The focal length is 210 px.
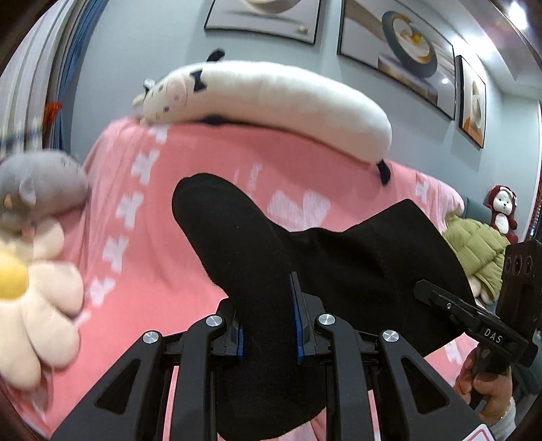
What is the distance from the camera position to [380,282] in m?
0.163

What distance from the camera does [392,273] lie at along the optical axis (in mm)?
163

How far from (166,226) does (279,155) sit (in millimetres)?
436

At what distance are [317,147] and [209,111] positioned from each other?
402 mm

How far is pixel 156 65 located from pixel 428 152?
1518 millimetres

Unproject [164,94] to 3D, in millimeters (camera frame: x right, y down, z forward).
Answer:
(-363, -451, 538)

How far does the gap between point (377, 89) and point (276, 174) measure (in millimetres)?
734

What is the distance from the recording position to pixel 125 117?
0.615m

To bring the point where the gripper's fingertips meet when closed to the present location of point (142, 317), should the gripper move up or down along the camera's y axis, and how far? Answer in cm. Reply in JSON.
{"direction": "down", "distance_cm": 20.2}

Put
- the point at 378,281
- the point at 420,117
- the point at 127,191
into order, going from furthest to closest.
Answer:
the point at 420,117
the point at 127,191
the point at 378,281

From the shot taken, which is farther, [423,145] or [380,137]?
[423,145]

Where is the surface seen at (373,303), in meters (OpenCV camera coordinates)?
(0.087, 0.065, 0.158)

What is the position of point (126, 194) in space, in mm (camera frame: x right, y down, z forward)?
(-477, -107, 566)

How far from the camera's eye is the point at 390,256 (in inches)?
6.70

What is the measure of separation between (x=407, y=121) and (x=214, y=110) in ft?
3.245

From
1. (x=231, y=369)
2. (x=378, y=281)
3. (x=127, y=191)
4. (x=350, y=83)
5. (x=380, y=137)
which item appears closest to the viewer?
(x=231, y=369)

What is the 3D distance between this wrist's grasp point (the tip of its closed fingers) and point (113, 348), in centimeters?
48.0

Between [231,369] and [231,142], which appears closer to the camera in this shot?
[231,369]

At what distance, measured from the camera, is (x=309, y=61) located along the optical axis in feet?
2.318

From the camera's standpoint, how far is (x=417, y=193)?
852 mm

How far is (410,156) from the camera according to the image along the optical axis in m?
0.959

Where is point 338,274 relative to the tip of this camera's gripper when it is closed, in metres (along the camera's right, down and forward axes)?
(0.057, 0.005, 0.039)

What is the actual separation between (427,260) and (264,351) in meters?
0.174

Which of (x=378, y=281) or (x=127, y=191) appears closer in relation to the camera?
(x=378, y=281)

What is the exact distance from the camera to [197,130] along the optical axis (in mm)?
624

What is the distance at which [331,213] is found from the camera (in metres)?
0.724

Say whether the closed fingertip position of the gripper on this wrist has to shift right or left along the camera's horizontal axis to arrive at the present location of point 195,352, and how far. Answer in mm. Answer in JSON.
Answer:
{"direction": "left", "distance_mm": 26}
